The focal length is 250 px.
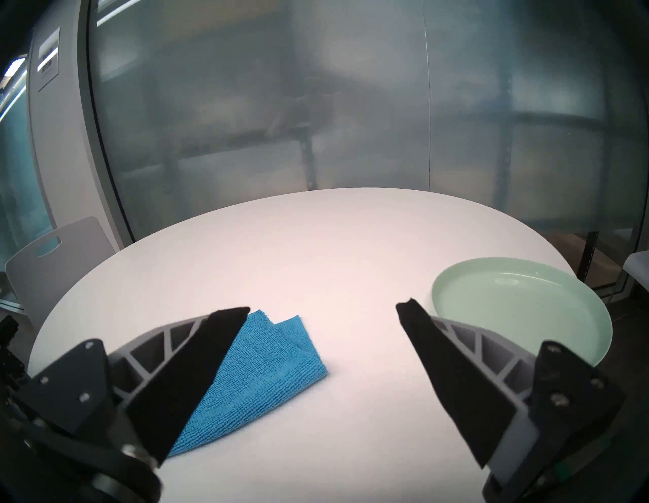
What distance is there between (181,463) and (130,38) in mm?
1330

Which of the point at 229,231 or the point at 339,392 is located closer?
the point at 339,392

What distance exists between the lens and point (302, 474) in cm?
13.5

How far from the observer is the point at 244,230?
22.44 inches

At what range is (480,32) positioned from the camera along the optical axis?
660 mm

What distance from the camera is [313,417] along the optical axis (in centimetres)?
17.1

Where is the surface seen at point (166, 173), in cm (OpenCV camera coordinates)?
(-65.7, -30.5, 98.3)

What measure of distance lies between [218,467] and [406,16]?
1107 mm

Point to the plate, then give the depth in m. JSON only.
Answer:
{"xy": [519, 305], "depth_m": 0.238}

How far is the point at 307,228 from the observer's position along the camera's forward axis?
53.7cm

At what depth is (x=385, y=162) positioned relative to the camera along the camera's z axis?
2.941ft

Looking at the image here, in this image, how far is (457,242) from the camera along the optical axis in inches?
15.32

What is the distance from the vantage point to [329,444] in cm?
15.2

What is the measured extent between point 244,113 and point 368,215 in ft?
2.11

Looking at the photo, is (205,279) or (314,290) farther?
(205,279)

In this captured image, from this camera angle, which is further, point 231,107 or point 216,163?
point 216,163

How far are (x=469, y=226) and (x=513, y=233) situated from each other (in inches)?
3.04

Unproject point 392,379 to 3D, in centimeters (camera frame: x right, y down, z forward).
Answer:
(5.8, 10.9, 19.2)
